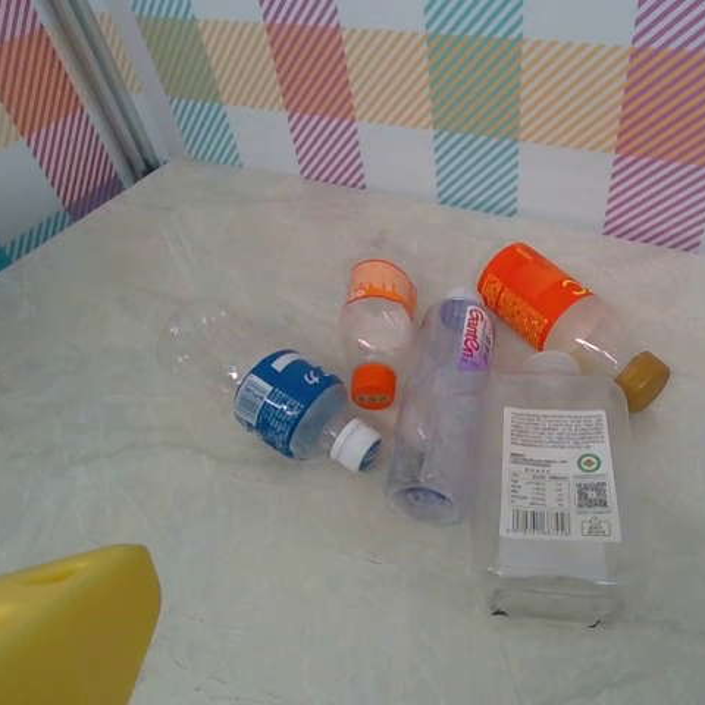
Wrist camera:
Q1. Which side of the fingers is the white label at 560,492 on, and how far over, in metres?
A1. 0.06 m right

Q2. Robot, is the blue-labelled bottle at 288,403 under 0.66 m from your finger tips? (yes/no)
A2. yes

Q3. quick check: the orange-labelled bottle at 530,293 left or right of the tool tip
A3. right

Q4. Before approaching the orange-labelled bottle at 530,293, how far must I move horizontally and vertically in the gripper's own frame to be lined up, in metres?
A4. 0.07 m right / 0.07 m down

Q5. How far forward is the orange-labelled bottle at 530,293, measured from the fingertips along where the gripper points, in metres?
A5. ~0.32 m

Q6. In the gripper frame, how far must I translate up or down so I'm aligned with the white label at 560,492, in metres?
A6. 0.13 m down

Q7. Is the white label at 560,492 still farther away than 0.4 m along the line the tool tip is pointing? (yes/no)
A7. no

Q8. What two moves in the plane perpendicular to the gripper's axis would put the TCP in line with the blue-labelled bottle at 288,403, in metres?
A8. 0.09 m left / 0.11 m down

